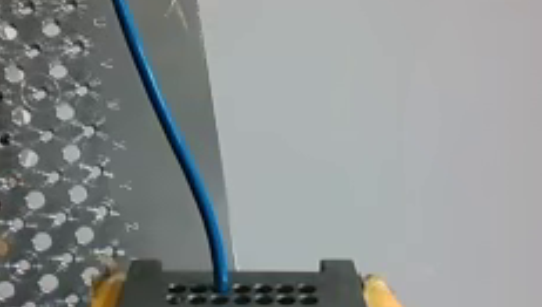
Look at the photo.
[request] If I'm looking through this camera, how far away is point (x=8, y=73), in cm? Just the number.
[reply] 33.0
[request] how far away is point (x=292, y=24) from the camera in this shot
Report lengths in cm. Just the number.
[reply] 38.2
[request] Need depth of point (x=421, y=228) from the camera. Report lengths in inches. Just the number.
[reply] 15.6
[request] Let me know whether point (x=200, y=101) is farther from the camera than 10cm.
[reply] yes
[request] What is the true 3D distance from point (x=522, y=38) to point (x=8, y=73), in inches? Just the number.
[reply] 11.2
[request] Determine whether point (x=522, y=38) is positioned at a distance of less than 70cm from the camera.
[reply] yes
